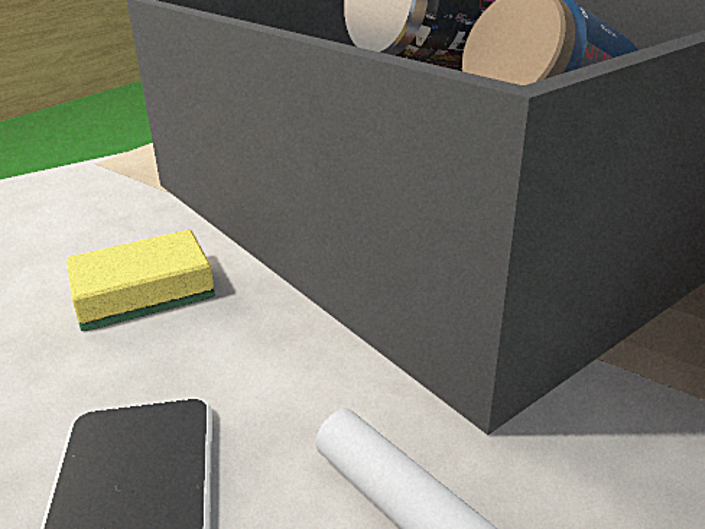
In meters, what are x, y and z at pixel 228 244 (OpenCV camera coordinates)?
(-0.098, -0.015, 0.484)

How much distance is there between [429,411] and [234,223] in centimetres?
22.2

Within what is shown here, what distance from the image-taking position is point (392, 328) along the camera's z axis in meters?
0.351

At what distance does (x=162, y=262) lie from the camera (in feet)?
1.346

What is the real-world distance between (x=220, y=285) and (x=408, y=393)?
0.164 meters

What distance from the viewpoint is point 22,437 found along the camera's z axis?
1.036 ft

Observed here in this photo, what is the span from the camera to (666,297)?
0.396 m

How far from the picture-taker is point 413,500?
25.7 cm

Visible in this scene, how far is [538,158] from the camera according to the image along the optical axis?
246 millimetres

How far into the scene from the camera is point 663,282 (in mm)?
383

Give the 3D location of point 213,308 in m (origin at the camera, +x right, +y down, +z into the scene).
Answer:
(-0.093, 0.029, 0.411)

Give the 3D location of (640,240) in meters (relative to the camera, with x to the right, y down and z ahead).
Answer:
(0.152, -0.013, 0.338)

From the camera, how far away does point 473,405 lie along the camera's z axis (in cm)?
31.7

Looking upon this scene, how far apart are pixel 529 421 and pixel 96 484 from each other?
212mm

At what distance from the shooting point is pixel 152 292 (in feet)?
1.306

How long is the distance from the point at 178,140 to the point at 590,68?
0.349m

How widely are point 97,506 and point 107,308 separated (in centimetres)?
14.8
